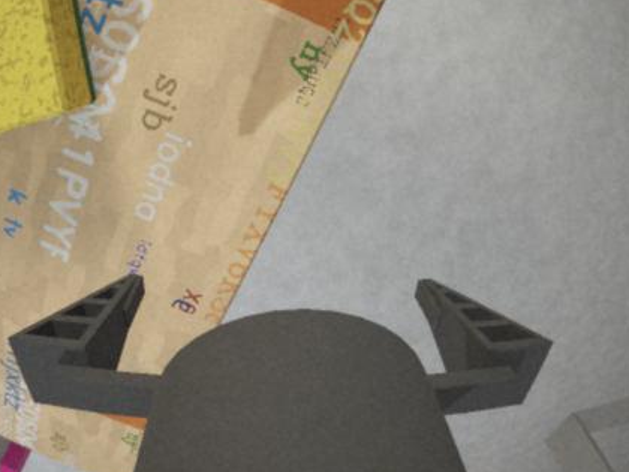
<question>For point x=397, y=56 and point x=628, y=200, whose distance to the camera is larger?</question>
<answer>point x=628, y=200</answer>
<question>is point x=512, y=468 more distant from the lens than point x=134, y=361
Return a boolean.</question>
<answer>true</answer>
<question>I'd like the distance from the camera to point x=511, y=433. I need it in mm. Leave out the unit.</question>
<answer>1717</answer>
